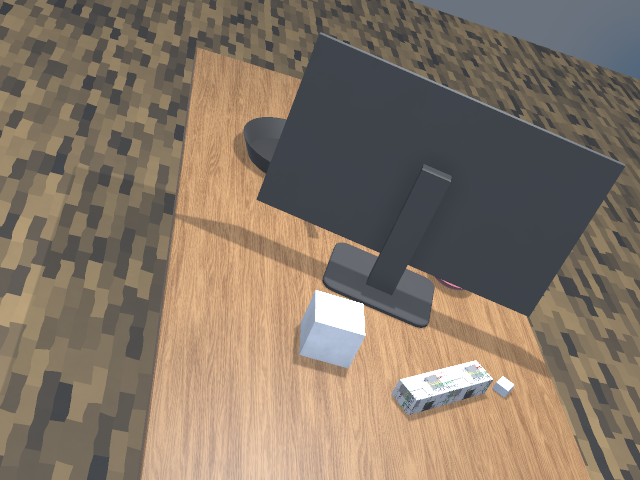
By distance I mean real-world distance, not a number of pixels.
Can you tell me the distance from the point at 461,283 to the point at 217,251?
47.0 centimetres

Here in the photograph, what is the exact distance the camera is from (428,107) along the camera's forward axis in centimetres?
152.1

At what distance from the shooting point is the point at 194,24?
4.382m

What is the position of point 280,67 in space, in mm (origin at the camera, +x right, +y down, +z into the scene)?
(-195, -853, 4330)

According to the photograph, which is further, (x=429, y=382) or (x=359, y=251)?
(x=359, y=251)

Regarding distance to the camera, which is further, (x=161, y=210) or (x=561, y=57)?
(x=561, y=57)

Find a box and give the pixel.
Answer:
(441, 387)

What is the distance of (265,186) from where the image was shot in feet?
5.453

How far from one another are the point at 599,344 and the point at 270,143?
1.824 meters

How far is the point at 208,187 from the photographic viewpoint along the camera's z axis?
1793 millimetres

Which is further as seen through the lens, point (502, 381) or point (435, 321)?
point (435, 321)

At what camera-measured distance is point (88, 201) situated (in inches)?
113.32

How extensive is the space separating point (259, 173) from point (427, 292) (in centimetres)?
45.8

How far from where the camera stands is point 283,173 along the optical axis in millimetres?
1641

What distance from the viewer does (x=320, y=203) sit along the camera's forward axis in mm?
1657

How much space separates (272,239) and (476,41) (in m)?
4.476

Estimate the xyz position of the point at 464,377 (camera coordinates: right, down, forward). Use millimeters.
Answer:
(251, 239, 1521)

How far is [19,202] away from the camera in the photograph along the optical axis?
2746 millimetres
